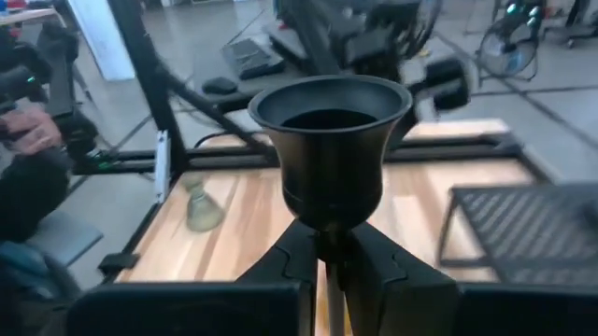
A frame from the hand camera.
Operator: How far from the camera would you say pixel [262, 59] is?
Robot: 1.038 m.
Operator: How far is pixel [113, 56] from me, looking through this camera?
Robot: 3.338 m.
Operator: Need depth of pixel [80, 161] from the camera.
Robot: 0.713 m.
Operator: Checking: how far is pixel [39, 172] from pixel [113, 56]?
Robot: 3.442 m.
